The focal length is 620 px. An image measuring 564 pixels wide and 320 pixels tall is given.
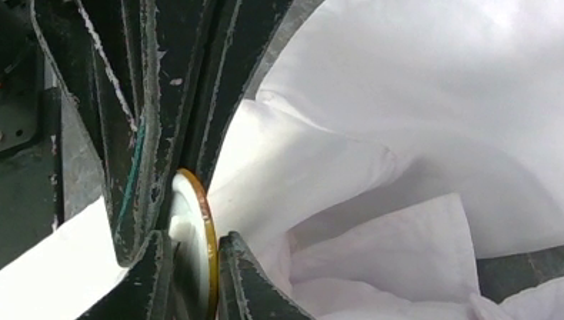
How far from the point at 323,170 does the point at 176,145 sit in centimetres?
15.3

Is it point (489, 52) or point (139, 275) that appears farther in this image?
point (489, 52)

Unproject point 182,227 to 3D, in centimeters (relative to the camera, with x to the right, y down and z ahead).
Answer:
(-2.4, 1.6, 14.3)

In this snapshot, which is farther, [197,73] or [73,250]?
[73,250]

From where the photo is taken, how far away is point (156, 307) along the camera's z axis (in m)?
0.094

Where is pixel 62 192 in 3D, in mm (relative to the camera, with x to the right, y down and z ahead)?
(-156, 23, 423)

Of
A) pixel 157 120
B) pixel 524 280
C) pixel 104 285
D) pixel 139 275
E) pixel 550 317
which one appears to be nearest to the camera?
pixel 139 275

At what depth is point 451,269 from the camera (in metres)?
0.290

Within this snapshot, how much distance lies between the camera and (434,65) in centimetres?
39.1

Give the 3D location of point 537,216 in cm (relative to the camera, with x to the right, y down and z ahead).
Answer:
(12.6, 2.9, 32.5)

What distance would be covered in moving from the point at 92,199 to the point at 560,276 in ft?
0.927

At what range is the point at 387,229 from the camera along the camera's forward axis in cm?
30.9

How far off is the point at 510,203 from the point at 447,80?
0.299 feet

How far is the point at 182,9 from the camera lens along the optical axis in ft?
0.423

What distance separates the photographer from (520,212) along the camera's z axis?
325 mm

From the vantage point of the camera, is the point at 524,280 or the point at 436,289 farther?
the point at 524,280

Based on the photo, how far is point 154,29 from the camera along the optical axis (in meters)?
0.128

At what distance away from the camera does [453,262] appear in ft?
0.961

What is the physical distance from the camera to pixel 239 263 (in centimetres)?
11.6

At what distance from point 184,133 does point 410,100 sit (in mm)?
259

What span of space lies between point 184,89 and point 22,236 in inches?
12.53

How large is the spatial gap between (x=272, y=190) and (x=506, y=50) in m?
0.192

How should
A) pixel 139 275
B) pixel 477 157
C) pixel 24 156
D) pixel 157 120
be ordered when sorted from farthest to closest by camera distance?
pixel 24 156
pixel 477 157
pixel 157 120
pixel 139 275
